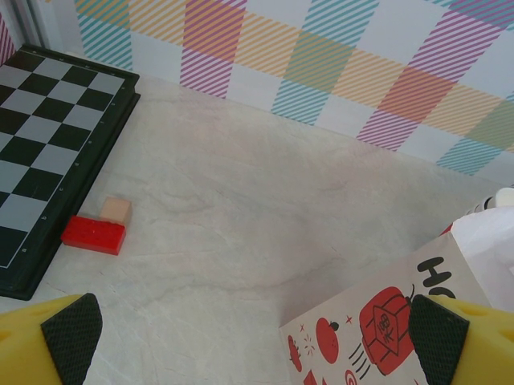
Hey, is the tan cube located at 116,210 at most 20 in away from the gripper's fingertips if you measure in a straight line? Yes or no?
yes
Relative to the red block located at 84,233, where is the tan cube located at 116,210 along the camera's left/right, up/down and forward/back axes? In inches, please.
right 1.2 in, then up 1.0 in, then forward 0.6 in
